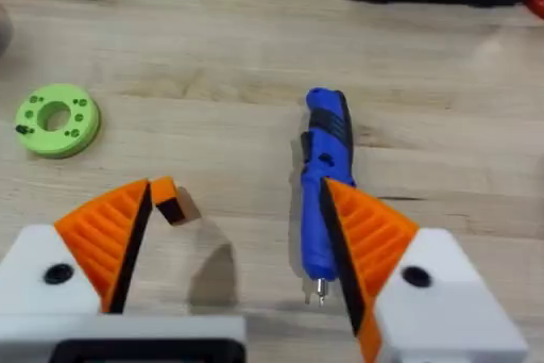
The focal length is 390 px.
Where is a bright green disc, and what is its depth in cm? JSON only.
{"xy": [60, 143], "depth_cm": 42.3}
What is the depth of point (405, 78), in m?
0.47
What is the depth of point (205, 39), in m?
0.49
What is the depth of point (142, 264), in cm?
39.6
